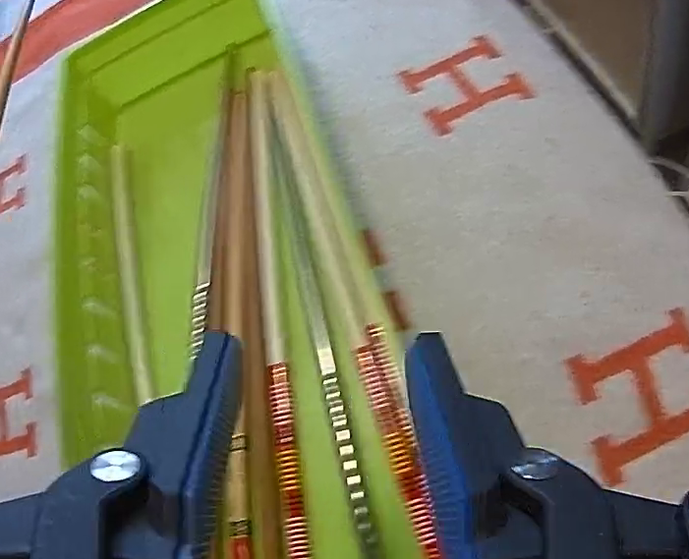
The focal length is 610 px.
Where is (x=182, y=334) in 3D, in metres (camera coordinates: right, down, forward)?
(-0.066, 0.023, 0.240)

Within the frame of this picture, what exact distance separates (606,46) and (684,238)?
0.713 metres

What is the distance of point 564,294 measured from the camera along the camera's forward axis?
200 mm

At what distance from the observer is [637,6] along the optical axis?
63.2cm

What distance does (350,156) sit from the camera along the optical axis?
0.831 ft

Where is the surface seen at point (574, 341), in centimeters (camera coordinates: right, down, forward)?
(7.7, 2.2, 19.2)

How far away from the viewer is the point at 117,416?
0.699 feet

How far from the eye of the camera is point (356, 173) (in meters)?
0.248

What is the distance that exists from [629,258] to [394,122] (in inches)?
4.55

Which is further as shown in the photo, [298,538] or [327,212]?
[327,212]

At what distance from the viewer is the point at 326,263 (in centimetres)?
22.8

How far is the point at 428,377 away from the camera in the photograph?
0.353 ft

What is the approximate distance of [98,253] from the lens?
24.6 centimetres

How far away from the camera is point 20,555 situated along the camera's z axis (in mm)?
64

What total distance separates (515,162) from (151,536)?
0.198 meters

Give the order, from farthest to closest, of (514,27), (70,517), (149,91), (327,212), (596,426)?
(149,91) → (514,27) → (327,212) → (596,426) → (70,517)

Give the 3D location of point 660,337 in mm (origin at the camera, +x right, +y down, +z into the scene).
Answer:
(105, 22, 182)

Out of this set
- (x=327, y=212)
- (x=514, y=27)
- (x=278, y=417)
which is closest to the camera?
(x=278, y=417)

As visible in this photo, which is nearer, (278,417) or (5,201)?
(278,417)

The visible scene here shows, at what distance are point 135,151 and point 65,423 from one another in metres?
0.163

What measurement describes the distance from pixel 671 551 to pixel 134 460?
0.248ft

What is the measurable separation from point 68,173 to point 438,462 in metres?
0.221

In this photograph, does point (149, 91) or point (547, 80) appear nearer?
point (547, 80)
